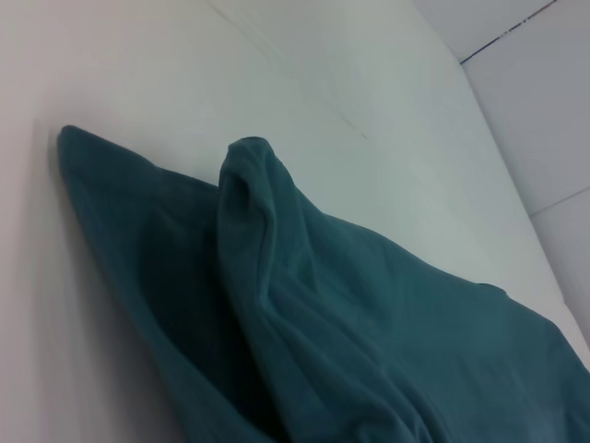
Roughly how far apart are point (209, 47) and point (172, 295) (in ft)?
0.625

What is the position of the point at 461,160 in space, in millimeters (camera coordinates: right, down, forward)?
(240, -91, 787)

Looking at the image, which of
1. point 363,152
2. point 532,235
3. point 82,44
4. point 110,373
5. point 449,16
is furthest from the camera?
point 449,16

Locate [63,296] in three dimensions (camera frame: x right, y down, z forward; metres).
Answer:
(-0.073, 0.023, 0.184)

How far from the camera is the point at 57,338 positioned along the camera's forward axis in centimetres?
17.5

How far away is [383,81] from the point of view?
2.113ft

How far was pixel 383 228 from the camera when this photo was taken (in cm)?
43.3

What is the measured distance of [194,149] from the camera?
0.282 meters

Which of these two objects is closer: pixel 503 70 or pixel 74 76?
pixel 74 76

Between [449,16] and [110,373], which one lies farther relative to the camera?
[449,16]

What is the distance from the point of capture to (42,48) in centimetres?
23.1

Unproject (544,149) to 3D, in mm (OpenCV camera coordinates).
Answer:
(464, -139, 1031)

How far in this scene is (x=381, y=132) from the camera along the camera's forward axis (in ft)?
1.804

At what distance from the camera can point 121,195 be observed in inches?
8.60

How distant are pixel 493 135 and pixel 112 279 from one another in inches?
41.14

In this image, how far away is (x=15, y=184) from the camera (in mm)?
189

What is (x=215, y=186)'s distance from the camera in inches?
10.39

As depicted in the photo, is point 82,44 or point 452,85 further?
point 452,85

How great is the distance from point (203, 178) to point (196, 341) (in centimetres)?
9.1

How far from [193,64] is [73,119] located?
0.113 m

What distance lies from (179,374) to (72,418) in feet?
0.132

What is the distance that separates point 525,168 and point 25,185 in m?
1.006

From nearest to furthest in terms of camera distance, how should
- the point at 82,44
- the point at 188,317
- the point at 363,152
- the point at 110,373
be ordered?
the point at 110,373 < the point at 188,317 < the point at 82,44 < the point at 363,152
